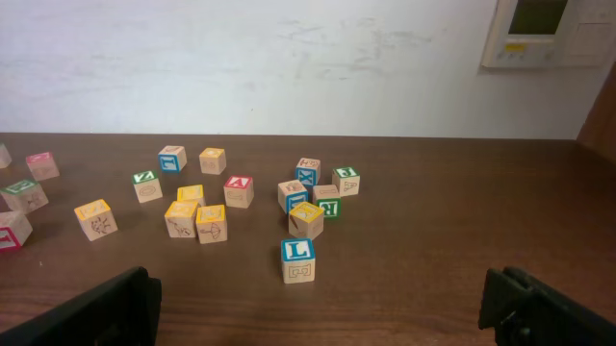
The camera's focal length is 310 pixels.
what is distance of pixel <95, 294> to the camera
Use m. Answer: About 0.068 metres.
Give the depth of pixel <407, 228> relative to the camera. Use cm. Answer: About 38.4 centimetres.
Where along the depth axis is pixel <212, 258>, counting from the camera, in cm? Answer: About 33.5 centimetres.
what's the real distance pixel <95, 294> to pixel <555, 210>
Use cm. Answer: About 52.6 centimetres.
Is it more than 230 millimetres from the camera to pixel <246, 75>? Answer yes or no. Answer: Yes.
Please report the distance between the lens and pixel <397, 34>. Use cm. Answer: About 54.2 centimetres.
